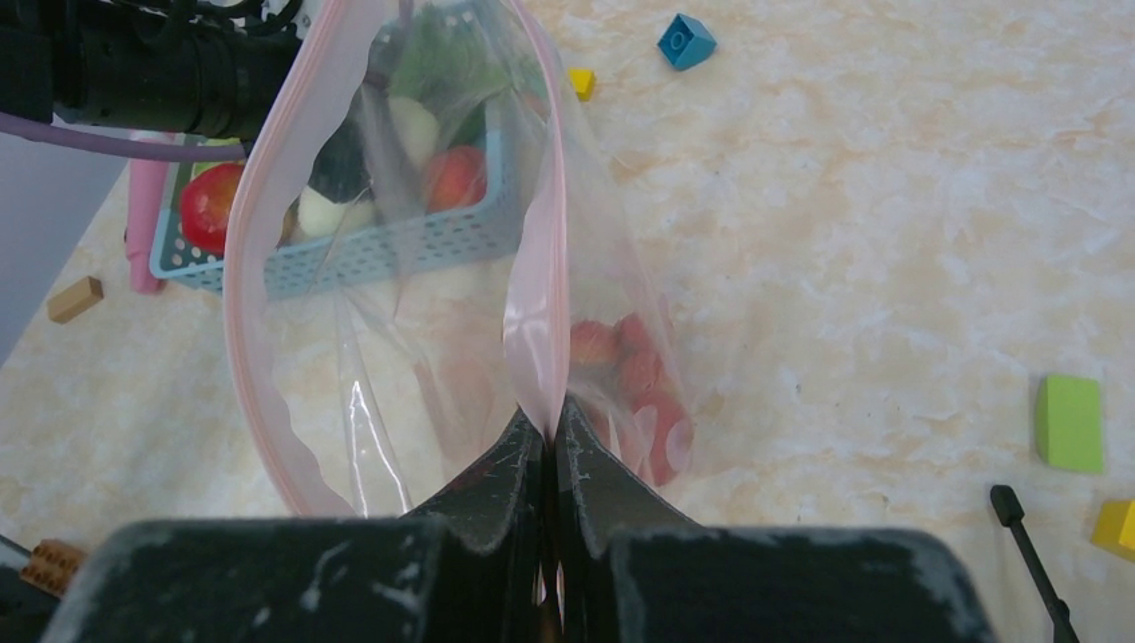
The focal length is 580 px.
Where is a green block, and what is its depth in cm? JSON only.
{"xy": [1070, 438], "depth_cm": 32.6}
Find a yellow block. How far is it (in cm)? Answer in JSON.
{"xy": [585, 90], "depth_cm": 50.6}
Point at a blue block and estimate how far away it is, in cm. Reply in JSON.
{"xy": [687, 43], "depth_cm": 48.3}
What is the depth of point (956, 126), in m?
0.42
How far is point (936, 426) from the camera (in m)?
0.36
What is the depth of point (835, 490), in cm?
36.0
